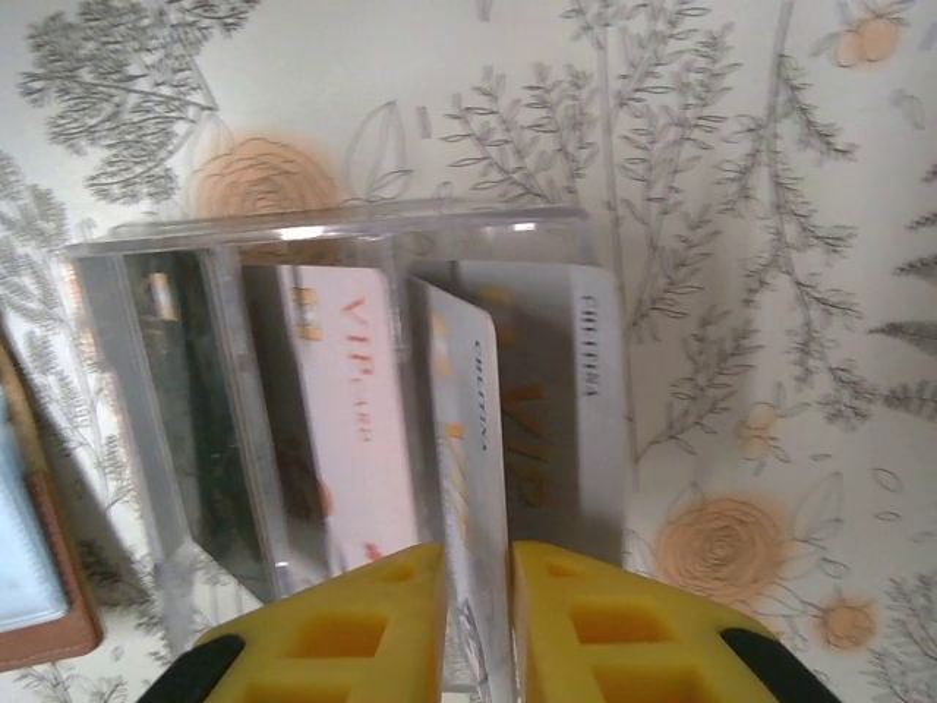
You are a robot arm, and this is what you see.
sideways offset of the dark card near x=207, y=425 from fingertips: Left by 62 mm.
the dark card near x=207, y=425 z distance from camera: 130 mm.
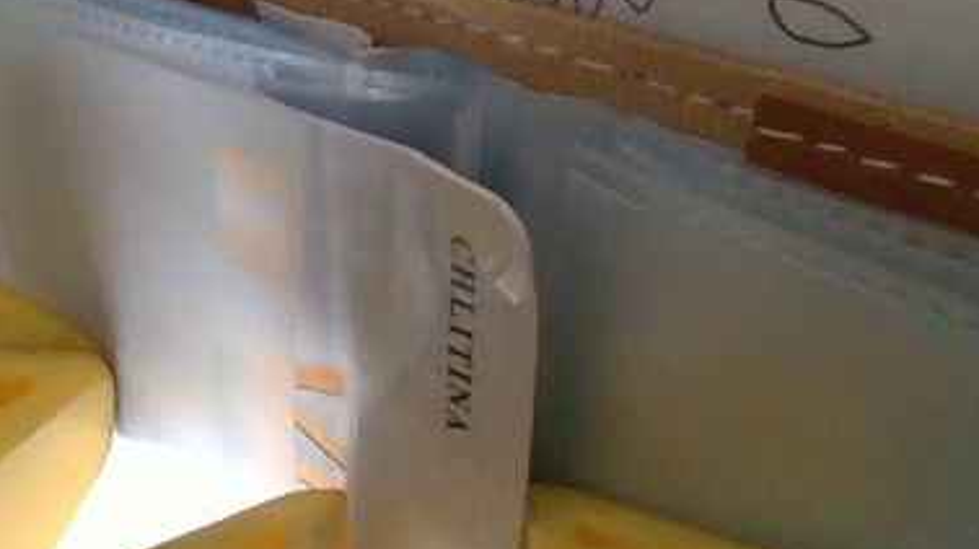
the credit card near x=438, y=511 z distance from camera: 87 mm.
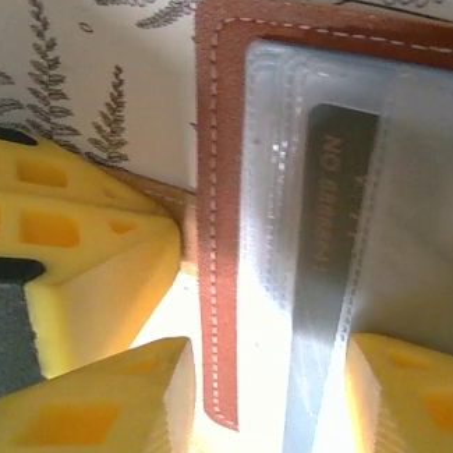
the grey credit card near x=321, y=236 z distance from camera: 95 mm.
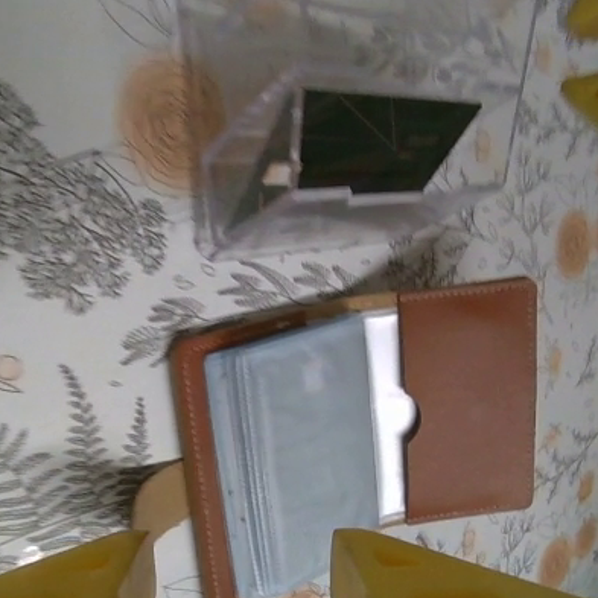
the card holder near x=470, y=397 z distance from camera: 248 mm.
